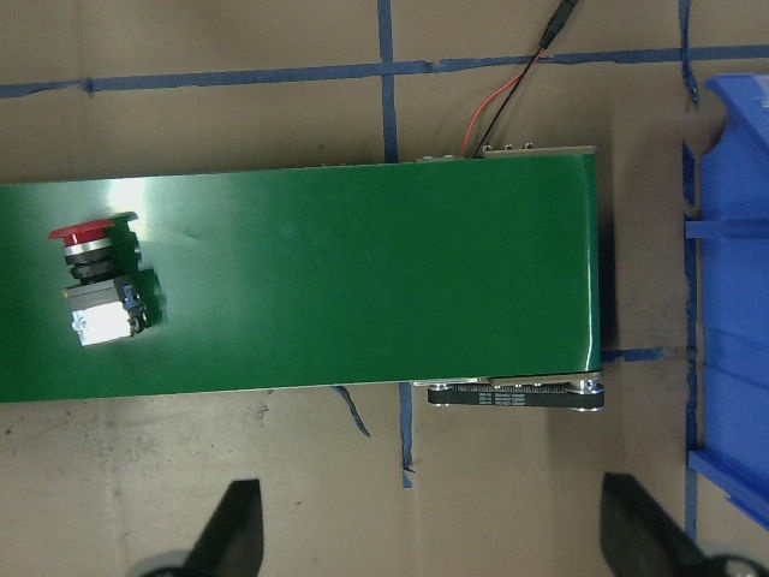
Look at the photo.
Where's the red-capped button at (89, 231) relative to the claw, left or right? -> The red-capped button at (89, 231) is positioned to the gripper's left.
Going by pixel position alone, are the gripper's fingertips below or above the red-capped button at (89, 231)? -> In the shot, the gripper's fingertips are below the red-capped button at (89, 231).
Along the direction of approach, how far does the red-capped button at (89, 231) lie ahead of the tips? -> The approach-axis offset between the TCP and the red-capped button at (89, 231) is 21.5 cm.
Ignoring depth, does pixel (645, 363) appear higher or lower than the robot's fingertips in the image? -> In the image, pixel (645, 363) appears higher than the robot's fingertips.
